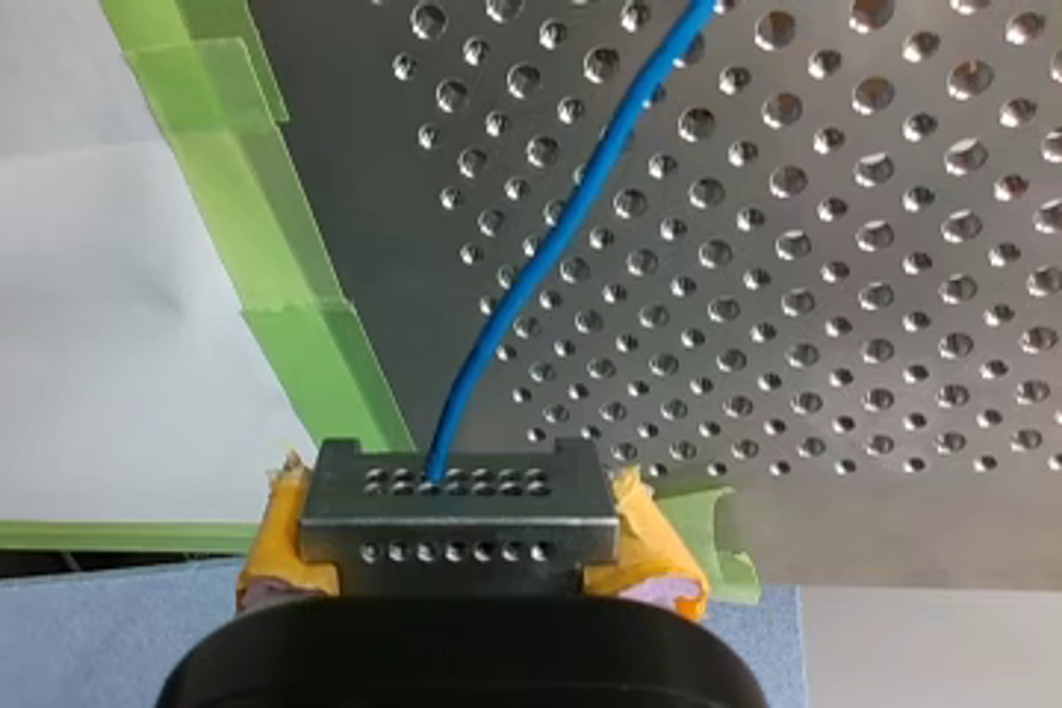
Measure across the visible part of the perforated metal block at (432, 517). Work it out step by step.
Real size ≈ 3.8 cm
Edges: (302, 517), (615, 517)
Apparent size = 615 - 302 = 313 px
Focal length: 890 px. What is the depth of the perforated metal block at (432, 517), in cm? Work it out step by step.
Distance from the camera = focal length · real size / apparent size = 890 · 3.8 / 313 = 10.8 cm
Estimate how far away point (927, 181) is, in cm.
22.4
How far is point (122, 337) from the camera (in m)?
0.351
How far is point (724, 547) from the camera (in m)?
0.344
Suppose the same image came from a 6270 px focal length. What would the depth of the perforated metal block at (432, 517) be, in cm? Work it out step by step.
Distance from the camera = focal length · real size / apparent size = 6270 · 3.8 / 313 = 76.1 cm
